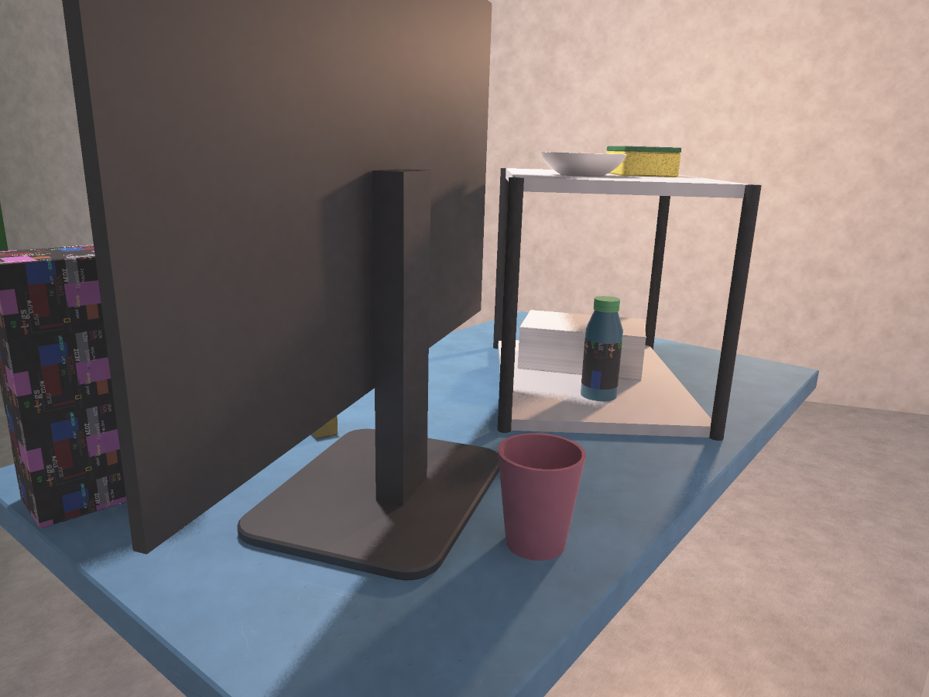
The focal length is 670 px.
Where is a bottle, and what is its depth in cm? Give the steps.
Position in the image: (602, 351)
Opposite edges: (598, 400), (607, 296)
Size in pixels = √((607 − 598)² + (400 − 296)²) = 104 px
True size ≈ 12.5 cm
Depth = focal length × true size / size in pixels = 670 × 12.5 / 104 = 80.5 cm
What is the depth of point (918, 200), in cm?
257.0
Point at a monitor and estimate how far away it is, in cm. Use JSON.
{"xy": [287, 258], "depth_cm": 40.3}
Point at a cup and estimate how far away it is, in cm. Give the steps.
Position in the image: (539, 492)
Opposite edges: (541, 434), (541, 560)
Size in pixels = 560 − 434 = 126 px
True size ≈ 9.6 cm
Depth = focal length × true size / size in pixels = 670 × 9.6 / 126 = 51.0 cm
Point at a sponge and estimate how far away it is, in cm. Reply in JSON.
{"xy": [647, 161], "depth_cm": 79.5}
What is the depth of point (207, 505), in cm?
35.7
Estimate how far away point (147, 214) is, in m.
0.294
